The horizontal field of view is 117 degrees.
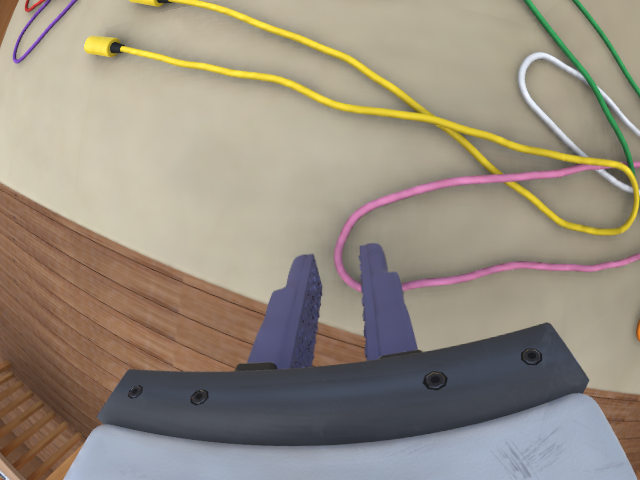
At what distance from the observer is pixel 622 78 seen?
0.412 feet

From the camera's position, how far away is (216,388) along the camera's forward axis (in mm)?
63

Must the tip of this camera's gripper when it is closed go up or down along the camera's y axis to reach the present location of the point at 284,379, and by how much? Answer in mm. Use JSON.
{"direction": "down", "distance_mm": 17}

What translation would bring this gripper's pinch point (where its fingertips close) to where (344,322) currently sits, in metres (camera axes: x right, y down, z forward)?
(0.004, 0.035, 0.027)

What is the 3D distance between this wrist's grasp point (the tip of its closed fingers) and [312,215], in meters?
0.035

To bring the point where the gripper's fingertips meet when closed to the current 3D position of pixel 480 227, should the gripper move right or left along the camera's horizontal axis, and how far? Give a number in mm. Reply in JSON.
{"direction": "right", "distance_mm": 80}

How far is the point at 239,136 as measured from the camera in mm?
169

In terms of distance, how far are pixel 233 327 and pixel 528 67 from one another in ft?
3.843

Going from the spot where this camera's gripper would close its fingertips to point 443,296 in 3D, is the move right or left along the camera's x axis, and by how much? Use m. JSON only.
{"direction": "right", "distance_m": 0.061}

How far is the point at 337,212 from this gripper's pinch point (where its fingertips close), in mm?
33

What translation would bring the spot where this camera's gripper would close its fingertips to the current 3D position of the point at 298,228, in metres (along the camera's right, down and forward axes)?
(-0.022, -0.019, 0.021)

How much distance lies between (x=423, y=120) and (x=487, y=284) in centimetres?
9.9

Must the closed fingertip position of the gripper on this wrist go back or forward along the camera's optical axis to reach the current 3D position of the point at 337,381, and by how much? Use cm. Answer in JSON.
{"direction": "back", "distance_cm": 9.3}

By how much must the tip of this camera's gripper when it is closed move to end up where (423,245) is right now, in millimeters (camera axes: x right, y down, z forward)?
(47, -10, 14)

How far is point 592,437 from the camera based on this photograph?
0.029 m

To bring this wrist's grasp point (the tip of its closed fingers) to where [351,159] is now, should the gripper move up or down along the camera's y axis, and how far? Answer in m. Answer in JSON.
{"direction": "up", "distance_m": 0.056}

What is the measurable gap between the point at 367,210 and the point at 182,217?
0.111 meters

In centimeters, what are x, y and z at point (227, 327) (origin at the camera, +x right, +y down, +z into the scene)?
(-35.3, 33.4, 113.2)

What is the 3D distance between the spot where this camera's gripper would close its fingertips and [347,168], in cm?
5.3

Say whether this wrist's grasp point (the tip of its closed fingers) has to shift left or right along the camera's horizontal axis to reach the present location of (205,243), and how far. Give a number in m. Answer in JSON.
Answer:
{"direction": "left", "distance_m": 0.079}
